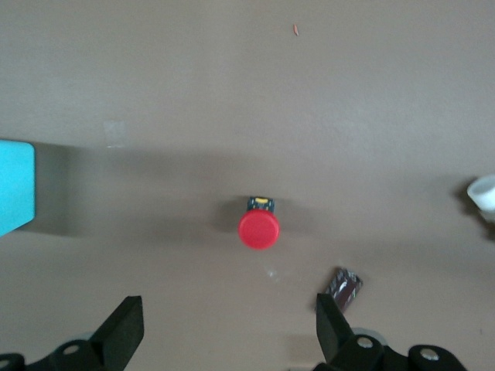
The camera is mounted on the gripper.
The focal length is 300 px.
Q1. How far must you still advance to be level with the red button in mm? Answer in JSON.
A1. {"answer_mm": 113}

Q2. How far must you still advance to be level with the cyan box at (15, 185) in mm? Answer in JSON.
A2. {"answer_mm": 162}

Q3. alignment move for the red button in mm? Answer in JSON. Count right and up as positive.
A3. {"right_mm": 17, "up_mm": 15}

